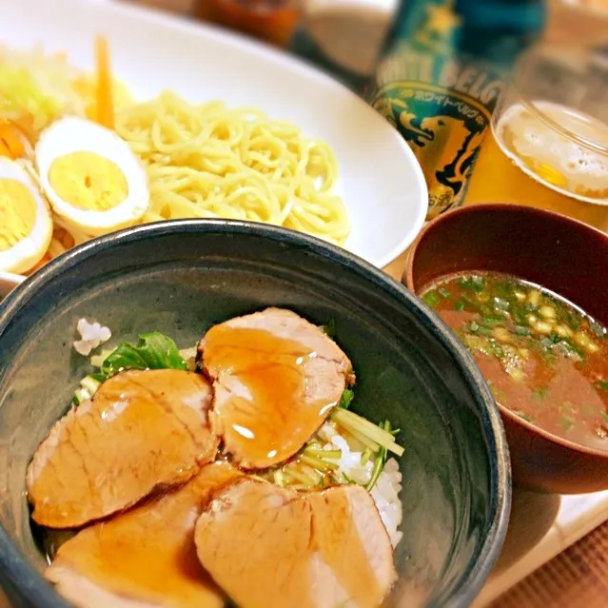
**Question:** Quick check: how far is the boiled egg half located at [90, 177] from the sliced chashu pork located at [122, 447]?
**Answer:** about 149 millimetres

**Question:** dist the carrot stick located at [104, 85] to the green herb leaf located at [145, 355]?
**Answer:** about 184 millimetres

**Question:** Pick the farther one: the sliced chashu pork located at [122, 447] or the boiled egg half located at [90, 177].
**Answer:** the boiled egg half

